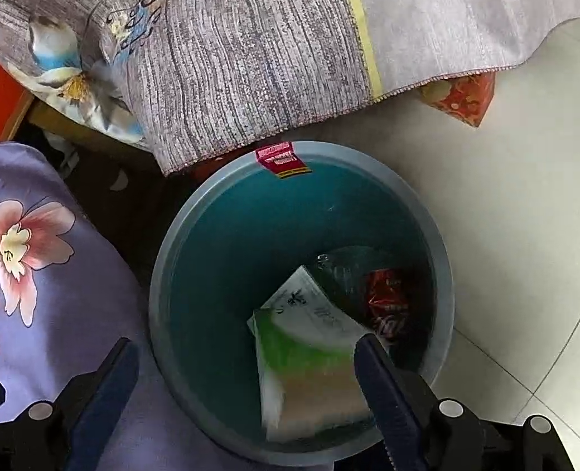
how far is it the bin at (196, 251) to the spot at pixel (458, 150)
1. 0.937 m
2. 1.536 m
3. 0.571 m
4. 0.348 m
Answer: 3
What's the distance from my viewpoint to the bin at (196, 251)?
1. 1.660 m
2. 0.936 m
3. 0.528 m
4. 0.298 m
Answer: 4
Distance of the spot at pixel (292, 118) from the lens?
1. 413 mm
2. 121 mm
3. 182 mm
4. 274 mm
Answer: 4
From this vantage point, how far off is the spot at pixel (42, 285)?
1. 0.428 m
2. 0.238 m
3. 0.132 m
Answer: 2
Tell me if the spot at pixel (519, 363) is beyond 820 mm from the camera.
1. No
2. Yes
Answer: 1
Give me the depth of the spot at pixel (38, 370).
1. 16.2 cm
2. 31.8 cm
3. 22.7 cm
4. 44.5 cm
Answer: 3
